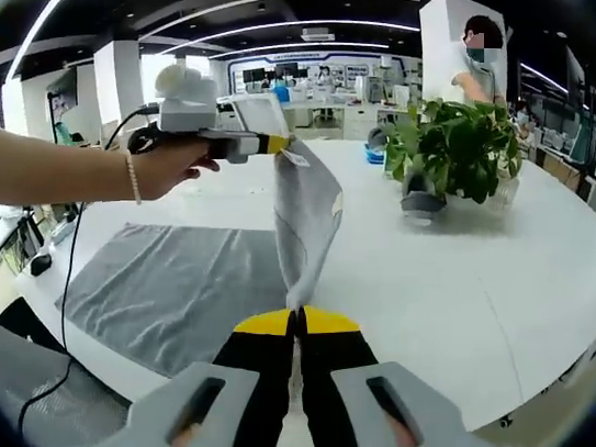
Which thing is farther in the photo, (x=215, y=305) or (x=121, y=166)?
(x=215, y=305)

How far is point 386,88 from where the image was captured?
9.673 feet

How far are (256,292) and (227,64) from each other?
7.499 meters

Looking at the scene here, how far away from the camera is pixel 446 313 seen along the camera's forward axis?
293mm

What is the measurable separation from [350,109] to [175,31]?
15.027 ft

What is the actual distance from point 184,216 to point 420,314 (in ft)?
1.870

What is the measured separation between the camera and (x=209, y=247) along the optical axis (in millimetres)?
454

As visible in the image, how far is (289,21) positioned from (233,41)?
2.146m

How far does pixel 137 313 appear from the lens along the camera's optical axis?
0.302 metres

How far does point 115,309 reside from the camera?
0.985ft

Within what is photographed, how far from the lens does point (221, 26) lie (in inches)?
147.90

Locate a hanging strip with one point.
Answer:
[305,212]

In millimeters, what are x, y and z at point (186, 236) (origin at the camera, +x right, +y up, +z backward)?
(-254, -33, -486)

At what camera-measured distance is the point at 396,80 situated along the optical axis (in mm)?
5524

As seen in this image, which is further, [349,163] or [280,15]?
[280,15]

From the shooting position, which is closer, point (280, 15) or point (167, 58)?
point (280, 15)

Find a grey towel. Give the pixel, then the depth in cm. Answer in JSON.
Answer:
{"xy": [180, 289], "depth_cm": 35.6}

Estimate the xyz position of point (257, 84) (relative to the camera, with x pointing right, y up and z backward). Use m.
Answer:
(-1.052, 3.661, -5.270)

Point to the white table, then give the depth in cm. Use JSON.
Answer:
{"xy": [454, 278], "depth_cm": 34.8}

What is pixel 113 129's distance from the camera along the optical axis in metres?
2.993
